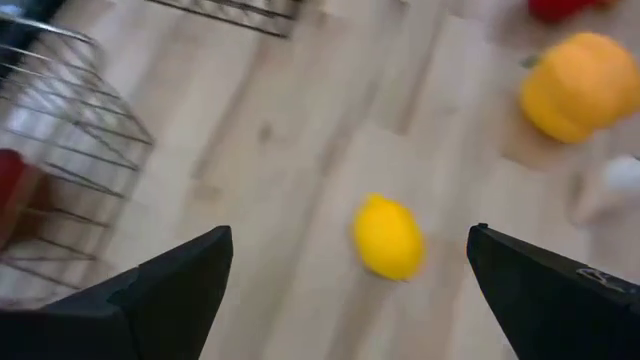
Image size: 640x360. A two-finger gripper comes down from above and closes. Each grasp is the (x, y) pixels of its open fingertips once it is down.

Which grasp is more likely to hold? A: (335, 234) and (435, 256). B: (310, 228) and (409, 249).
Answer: A

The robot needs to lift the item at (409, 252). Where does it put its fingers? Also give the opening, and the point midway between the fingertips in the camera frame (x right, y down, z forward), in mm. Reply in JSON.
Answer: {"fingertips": [[354, 195], [417, 287]], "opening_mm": 90, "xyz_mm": [51, 46, 267]}

